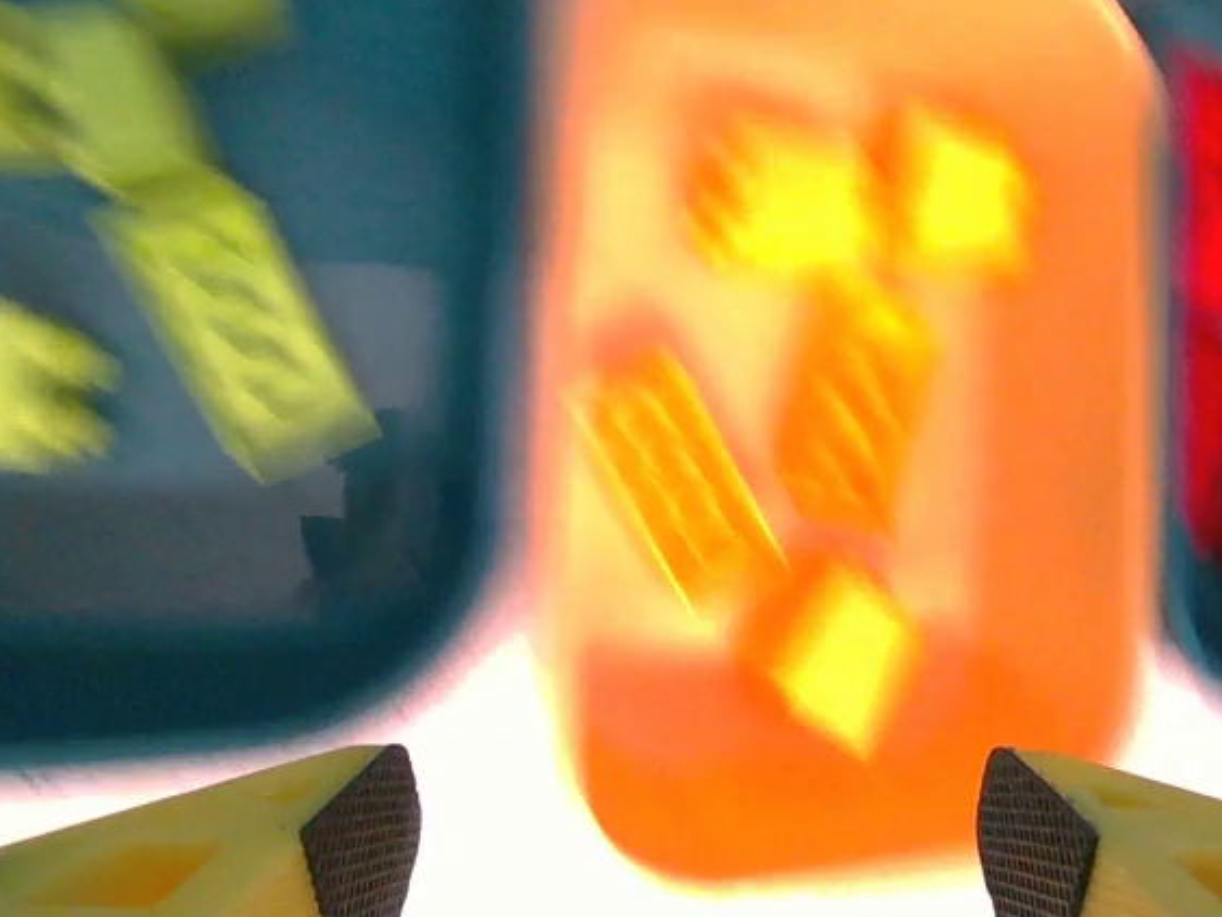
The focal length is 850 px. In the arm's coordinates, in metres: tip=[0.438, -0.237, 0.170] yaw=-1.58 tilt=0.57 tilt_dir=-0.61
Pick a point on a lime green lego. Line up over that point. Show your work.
Lime green lego: at (48, 369)
Spot straight below the gripper: (550, 634)
Error right in the picture ≈ -0.103 m
Error up in the picture ≈ 0.057 m
Picture right, in the arm's axes = (cos(yaw), sin(yaw)) = (cos(-1.58), sin(-1.58)) = (-0.009, -1.000)
Picture up, in the arm's axes = (-sin(yaw), cos(yaw)) = (1.000, -0.009)
Move = error right * picture right + error up * picture up = -0.103 * (-0.009, -1.000) + 0.057 * (1.000, -0.009) = (0.058, 0.102) m
New position = tip + move = (0.438, -0.237) + (0.058, 0.102) = (0.496, -0.135) m
Length of the move = sqrt(0.058^2 + 0.102^2) = 0.117 m
Lined up before the move (within 0.02 m)? 0.117 >= 0.02, so no
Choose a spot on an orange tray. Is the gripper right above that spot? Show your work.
Orange tray: at (982, 549)
Spot straight below the gripper: (550, 634)
Error right in the picture ≈ 0.152 m
Error up in the picture ≈ 0.010 m
Picture right, in the arm's axes = (cos(yaw), sin(yaw)) = (cos(-1.58), sin(-1.58)) = (-0.009, -1.000)
Picture up, in the arm's axes = (-sin(yaw), cos(yaw)) = (1.000, -0.009)
Move = error right * picture right + error up * picture up = 0.152 * (-0.009, -1.000) + 0.010 * (1.000, -0.009) = (0.009, -0.152) m
New position = tip + move = (0.438, -0.237) + (0.009, -0.152) = (0.447, -0.389) m
Length of the move = sqrt(0.009^2 + (-0.152)^2) = 0.152 m
Lined up (within 0.02 m)? 0.152 >= 0.02, so no
